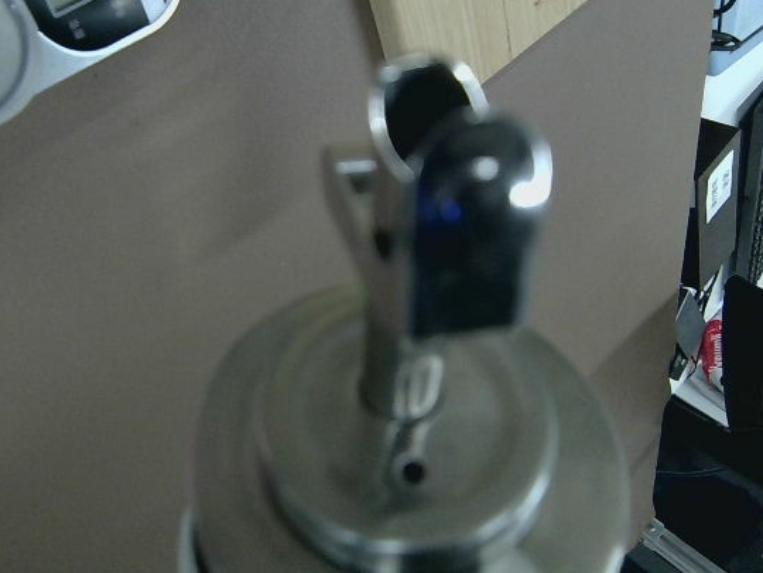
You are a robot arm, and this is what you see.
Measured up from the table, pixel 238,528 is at 6.0 in.
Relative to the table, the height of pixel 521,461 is 7.0 in.
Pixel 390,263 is 6.3 in above the table.
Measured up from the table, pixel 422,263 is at 6.5 in.
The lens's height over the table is 8.8 in.
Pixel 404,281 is 6.4 in above the table.
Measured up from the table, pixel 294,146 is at 0.0 in.
